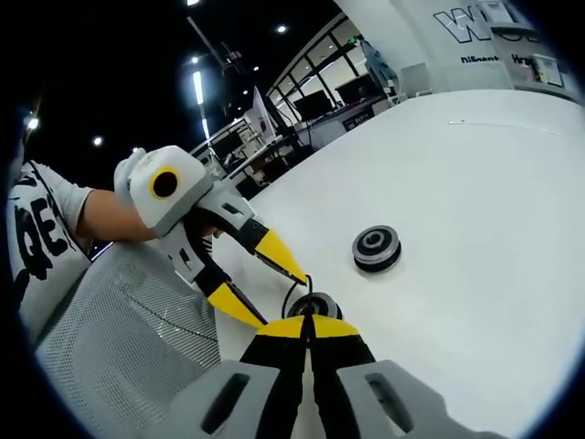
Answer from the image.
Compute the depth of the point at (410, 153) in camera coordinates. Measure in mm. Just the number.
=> 289
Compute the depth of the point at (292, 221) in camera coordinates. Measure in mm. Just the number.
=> 321
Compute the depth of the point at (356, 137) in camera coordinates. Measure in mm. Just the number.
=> 575
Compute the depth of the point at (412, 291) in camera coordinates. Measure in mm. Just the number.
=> 119
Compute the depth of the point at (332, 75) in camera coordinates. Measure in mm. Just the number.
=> 2946
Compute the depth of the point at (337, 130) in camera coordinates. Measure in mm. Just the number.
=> 1898
